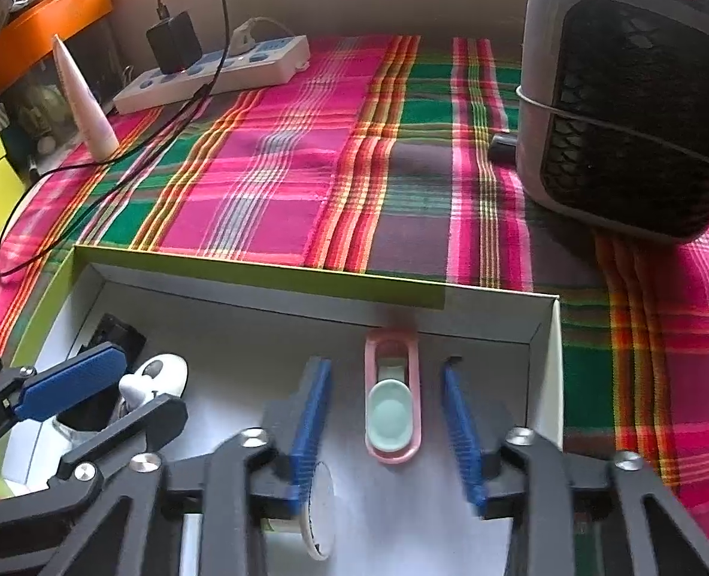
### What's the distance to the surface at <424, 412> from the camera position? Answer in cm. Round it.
Roughly 13 centimetres.

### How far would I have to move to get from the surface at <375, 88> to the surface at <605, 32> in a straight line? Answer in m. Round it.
approx 0.21 metres

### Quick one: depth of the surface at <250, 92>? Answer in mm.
I'd estimate 299 millimetres.

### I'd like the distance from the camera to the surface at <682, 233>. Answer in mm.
Its depth is about 124 millimetres.

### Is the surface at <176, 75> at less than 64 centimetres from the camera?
yep

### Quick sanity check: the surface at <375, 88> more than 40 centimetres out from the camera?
nope

